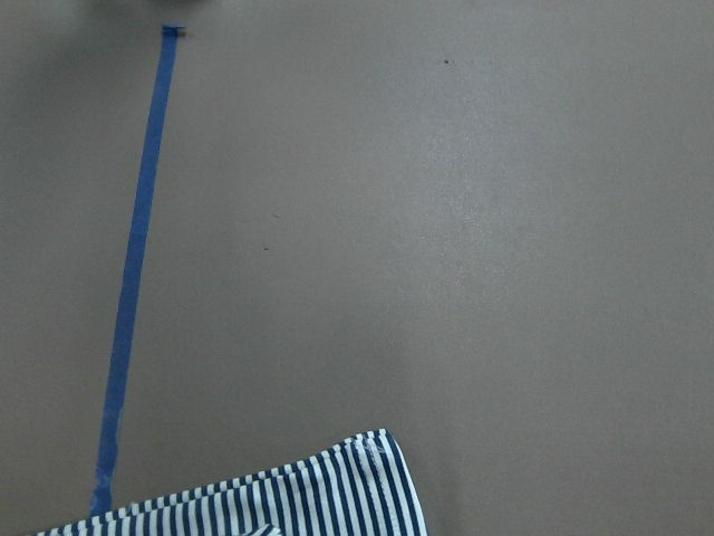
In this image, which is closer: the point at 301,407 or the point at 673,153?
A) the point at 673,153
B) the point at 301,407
B
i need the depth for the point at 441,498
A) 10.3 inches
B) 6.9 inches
A
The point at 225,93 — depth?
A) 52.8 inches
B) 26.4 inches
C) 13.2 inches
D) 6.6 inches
C
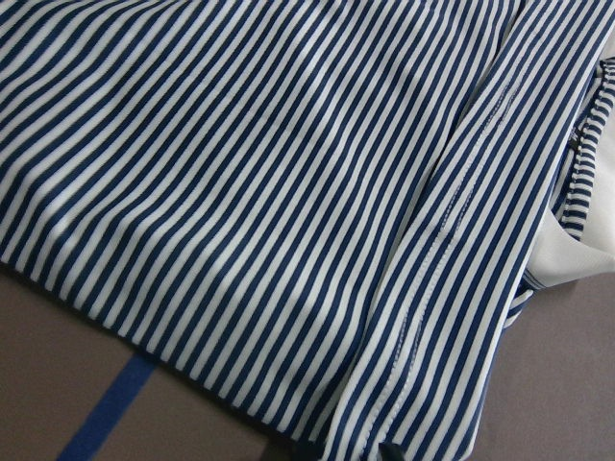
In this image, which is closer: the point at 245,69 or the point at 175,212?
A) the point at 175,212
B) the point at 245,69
A
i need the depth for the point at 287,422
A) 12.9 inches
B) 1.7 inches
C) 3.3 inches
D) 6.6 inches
D
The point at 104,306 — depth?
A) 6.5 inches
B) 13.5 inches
A
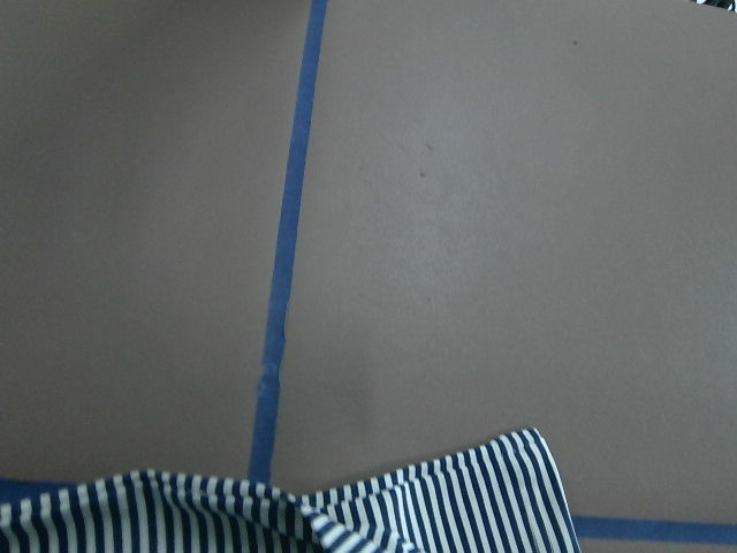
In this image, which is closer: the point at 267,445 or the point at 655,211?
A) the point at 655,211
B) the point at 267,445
B
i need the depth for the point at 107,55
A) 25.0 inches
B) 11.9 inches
B
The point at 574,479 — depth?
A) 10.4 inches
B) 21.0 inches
A
